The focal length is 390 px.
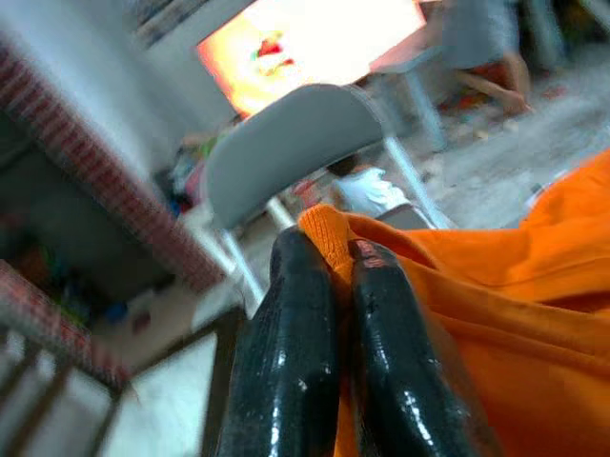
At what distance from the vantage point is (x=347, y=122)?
83.2cm

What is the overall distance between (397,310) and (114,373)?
1.241m

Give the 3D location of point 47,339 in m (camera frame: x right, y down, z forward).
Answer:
(-0.612, 0.261, 0.906)

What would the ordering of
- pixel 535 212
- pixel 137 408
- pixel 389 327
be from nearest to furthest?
pixel 389 327, pixel 535 212, pixel 137 408

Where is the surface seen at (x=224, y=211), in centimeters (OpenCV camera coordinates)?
(-18.9, -3.8, 88.6)

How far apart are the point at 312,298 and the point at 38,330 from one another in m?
1.161

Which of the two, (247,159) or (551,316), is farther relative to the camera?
(247,159)

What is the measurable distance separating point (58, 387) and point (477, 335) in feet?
3.404

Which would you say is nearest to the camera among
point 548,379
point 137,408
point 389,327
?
point 389,327

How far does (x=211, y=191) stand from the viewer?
2.877ft

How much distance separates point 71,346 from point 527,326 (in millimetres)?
1188

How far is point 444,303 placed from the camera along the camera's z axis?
10.2cm

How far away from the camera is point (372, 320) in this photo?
0.064m

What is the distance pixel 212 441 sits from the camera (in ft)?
2.035

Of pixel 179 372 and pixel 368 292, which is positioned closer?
pixel 368 292

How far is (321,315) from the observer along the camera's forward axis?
64 millimetres

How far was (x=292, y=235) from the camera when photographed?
0.286ft

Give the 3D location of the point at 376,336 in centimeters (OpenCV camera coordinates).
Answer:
(1.1, 1.7, 6.2)

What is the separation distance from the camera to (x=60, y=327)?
1.032 metres

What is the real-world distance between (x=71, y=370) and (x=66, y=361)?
0.083ft

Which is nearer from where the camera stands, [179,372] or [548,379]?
[548,379]

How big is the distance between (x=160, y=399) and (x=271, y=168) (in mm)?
550

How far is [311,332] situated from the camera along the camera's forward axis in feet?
0.201
